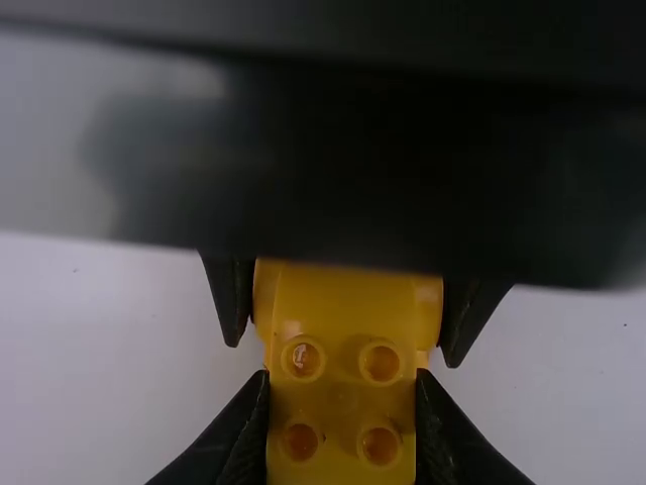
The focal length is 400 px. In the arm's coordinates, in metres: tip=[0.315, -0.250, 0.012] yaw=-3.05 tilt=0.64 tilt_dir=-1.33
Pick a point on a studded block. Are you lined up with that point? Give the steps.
Studded block: at (343, 409)
Going straight down, the gripper lands at: (333, 389)
Error right in the image ≈ 0.004 m
Error up in the image ≈ -0.001 m
Image right, in the arm's axes = (cos(yaw), sin(yaw)) = (cos(-3.05), sin(-3.05)) = (-0.996, -0.091)
Image up, in the arm's axes = (-sin(yaw), cos(yaw)) = (0.091, -0.996)
Move = error right × image right + error up × image up = 0.004 × (-0.996, -0.091) + (-0.001) × (0.091, -0.996) = (-0.004, 0.001) m
Goal = tip + move = (0.315, -0.250) + (-0.004, 0.001) = (0.311, -0.249) m
Distance to move = √((-0.004)² + 0.001²) = 0.004 m
Lined up (within 0.02 m)? 0.004 < 0.02, so yes
